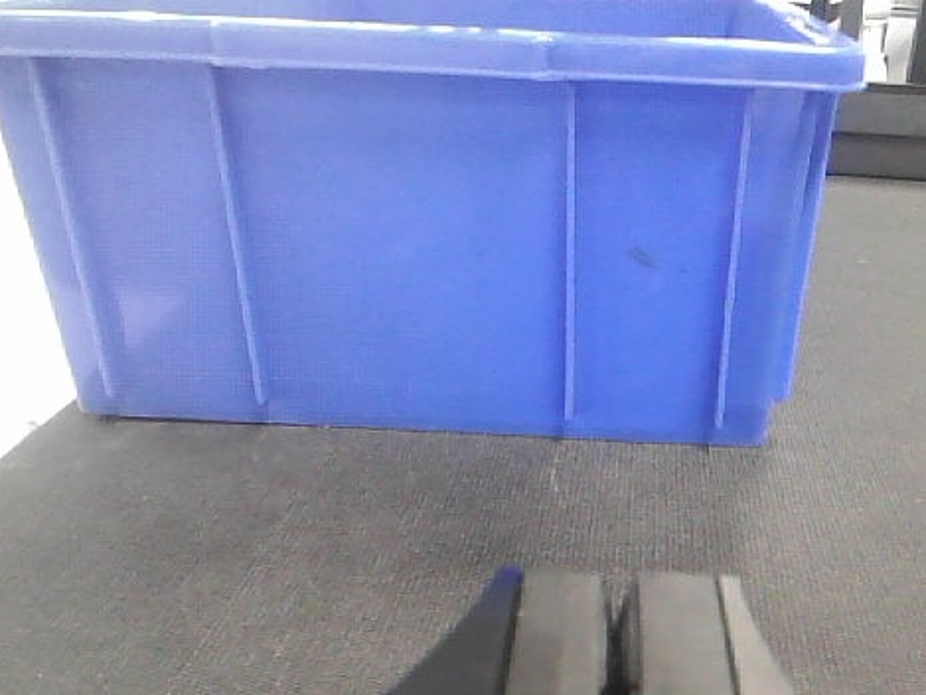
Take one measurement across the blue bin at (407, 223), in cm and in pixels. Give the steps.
Real span ≈ 32.4 cm
Edge pixels: (28, 223), (816, 223)
Span in pixels = 816 - 28 = 788 px
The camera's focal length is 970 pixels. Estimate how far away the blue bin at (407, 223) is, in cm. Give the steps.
Depth = focal length · real span / span in pixels = 970 · 32.4 / 788 = 39.9 cm
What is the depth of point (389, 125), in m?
0.368
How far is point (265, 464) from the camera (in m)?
0.412
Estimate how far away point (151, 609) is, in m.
0.323
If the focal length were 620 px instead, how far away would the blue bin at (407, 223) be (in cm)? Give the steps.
Depth = focal length · real span / span in pixels = 620 · 32.4 / 788 = 25.5 cm
